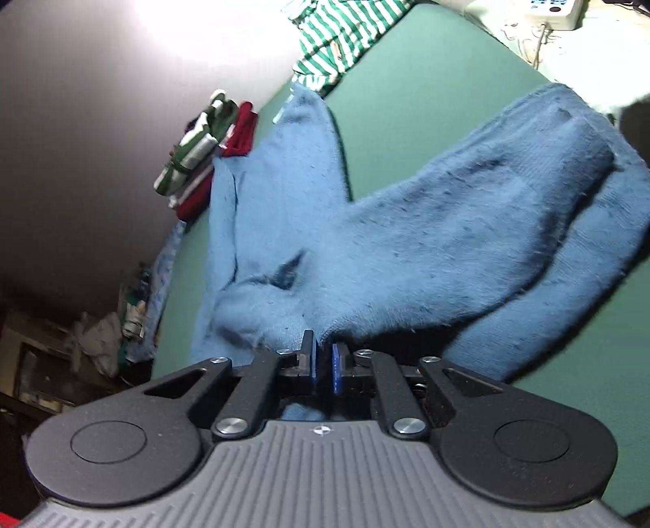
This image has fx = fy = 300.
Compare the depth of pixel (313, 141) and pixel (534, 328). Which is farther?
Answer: pixel (313, 141)
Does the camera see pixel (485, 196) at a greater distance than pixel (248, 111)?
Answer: no
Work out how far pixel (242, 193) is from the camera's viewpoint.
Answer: 47.2 cm
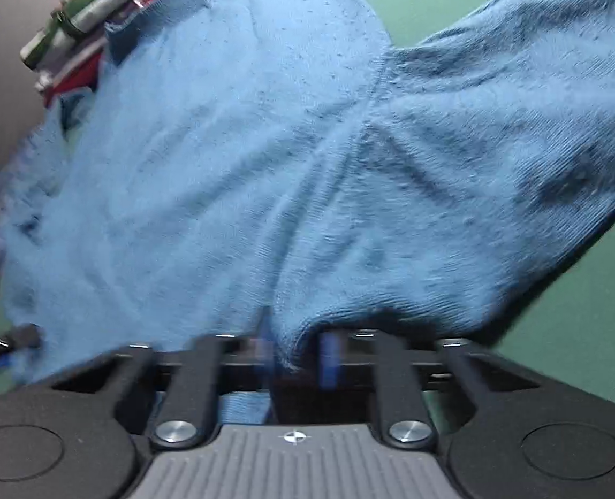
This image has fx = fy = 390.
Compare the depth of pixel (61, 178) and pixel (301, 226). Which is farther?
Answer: pixel (61, 178)
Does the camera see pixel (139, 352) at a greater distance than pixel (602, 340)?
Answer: no
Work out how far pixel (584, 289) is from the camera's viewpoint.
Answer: 11.5 cm
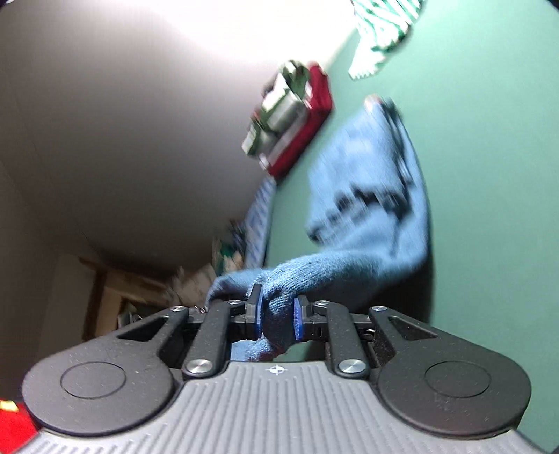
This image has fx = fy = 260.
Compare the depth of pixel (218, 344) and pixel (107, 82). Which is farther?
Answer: pixel (107, 82)
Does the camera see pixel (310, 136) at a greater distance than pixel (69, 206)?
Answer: no
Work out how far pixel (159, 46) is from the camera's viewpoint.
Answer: 55.7 cm
